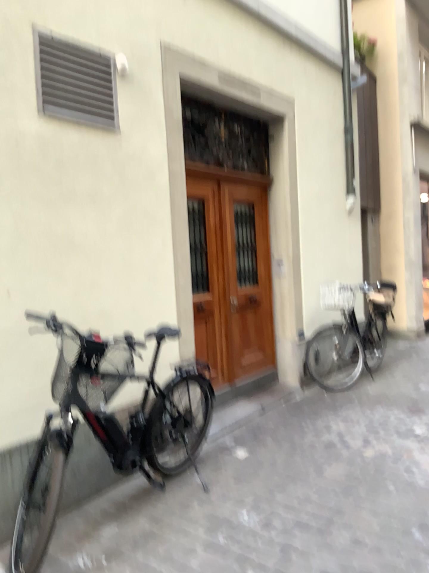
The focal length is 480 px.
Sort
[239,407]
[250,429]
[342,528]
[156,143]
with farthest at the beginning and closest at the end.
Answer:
1. [239,407]
2. [250,429]
3. [156,143]
4. [342,528]

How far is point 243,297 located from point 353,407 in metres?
1.47

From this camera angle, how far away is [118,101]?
10.5 feet

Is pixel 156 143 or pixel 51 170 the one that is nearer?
pixel 51 170

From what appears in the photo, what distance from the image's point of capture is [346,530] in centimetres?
258

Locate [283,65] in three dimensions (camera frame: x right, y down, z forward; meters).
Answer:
(0.69, -2.23, 4.90)

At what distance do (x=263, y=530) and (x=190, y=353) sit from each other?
4.73 feet

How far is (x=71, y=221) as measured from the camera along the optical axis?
9.53 feet

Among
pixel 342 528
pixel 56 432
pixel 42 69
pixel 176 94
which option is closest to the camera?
pixel 56 432

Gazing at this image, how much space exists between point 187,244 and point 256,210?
1.41 m

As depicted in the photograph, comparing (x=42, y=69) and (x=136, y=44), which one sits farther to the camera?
(x=136, y=44)

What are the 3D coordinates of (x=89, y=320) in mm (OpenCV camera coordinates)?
(-786, 220, 3010)

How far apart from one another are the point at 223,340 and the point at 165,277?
49.8 inches

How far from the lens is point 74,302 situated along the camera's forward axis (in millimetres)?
2918

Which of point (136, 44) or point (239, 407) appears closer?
point (136, 44)

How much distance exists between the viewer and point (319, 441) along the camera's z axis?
3787 millimetres

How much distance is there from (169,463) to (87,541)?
94cm

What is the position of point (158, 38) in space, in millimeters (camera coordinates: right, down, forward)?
(-414, -1797, 3520)

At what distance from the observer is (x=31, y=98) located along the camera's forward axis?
269cm

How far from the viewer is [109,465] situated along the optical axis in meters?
3.04

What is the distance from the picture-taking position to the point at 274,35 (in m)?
4.79

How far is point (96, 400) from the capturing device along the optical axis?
2.98 metres

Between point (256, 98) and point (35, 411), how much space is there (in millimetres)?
3385
